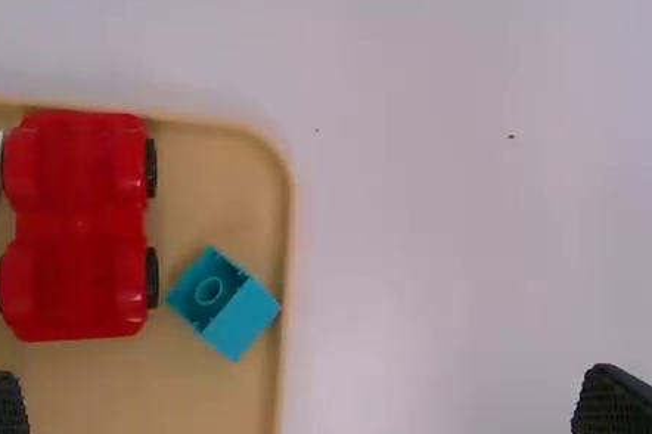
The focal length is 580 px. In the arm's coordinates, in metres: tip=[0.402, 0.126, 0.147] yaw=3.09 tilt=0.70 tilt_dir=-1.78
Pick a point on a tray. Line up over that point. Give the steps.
Tray: pixel (272, 417)
Spot straight below the gripper: (252, 356)
Error right in the image: about 0.009 m
Error up in the image: about -0.027 m
Image right, in the arm's axes = (cos(yaw), sin(yaw)) = (cos(3.09), sin(3.09)) = (-0.999, 0.052)
Image up, in the arm's axes = (-sin(yaw), cos(yaw)) = (-0.052, -0.999)
Move = error right * image right + error up * image up = 0.009 * (-0.999, 0.052) + (-0.027) * (-0.052, -0.999) = (-0.008, 0.027) m
New position = tip + move = (0.402, 0.126) + (-0.008, 0.027) = (0.394, 0.153) m
Distance to move = sqrt((-0.008)^2 + 0.027^2) = 0.028 m
Lined up to begin with (within 0.02 m)? 0.028 >= 0.02, so no
